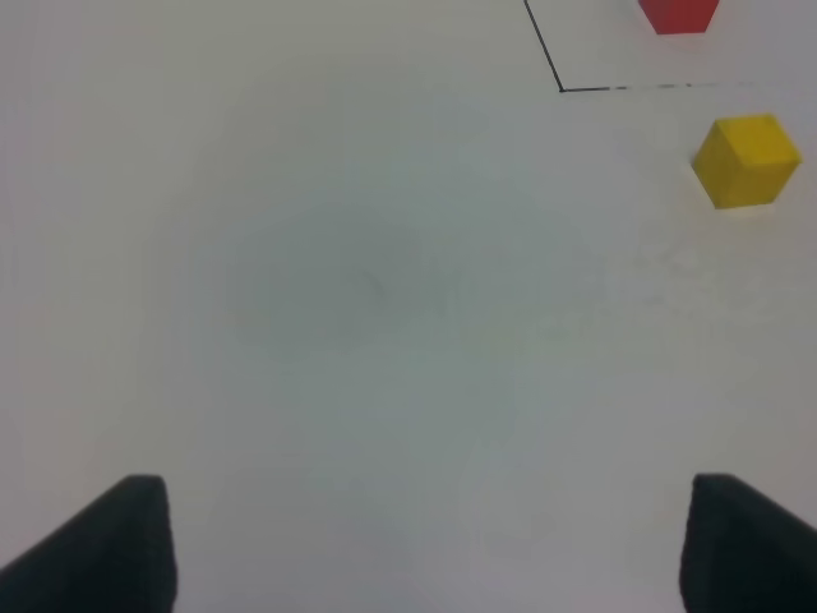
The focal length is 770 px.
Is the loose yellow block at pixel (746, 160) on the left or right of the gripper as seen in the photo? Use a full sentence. To reach the loose yellow block at pixel (746, 160), the hand has to go right.
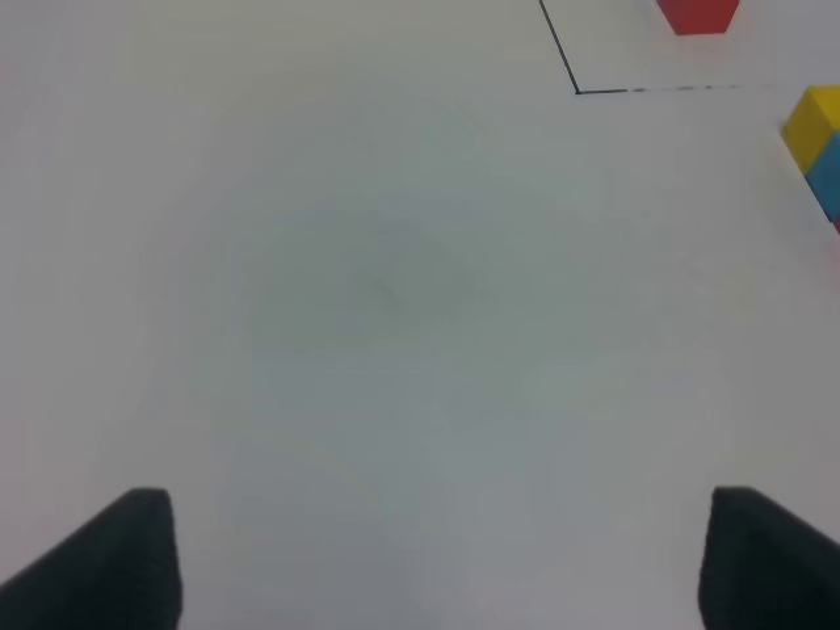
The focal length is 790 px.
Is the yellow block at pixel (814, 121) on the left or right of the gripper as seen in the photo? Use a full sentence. To reach the yellow block at pixel (814, 121), the hand has to go right.
